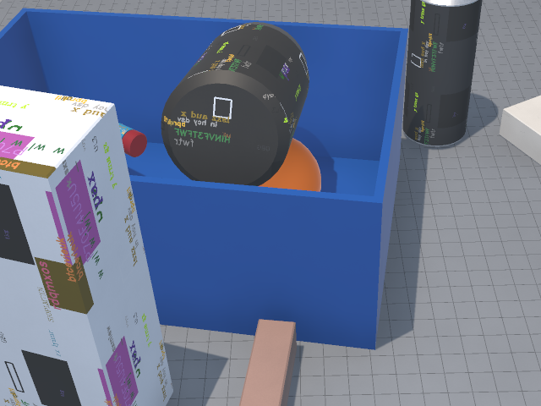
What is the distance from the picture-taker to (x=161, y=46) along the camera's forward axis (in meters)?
0.62

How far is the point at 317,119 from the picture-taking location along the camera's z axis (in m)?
0.64

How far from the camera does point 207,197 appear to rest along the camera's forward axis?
1.473 ft

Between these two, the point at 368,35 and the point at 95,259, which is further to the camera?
the point at 368,35

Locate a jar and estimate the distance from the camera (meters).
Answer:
(237, 106), 0.455 meters

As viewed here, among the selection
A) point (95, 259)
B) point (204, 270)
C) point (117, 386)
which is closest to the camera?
point (95, 259)

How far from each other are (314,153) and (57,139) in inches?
13.68

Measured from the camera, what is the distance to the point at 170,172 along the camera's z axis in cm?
65.2

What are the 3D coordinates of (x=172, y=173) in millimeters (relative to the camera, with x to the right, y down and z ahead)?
(-80, -24, 650)

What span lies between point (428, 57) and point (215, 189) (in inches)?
9.79

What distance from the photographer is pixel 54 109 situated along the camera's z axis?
35.3 centimetres

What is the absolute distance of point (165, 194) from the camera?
0.45 meters

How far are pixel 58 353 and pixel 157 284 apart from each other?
4.61 inches

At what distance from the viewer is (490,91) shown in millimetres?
727

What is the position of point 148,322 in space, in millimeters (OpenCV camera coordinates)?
(-66, 64, 432)

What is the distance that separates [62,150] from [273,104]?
15.7 cm

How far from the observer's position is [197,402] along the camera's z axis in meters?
0.48

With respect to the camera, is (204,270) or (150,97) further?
(150,97)
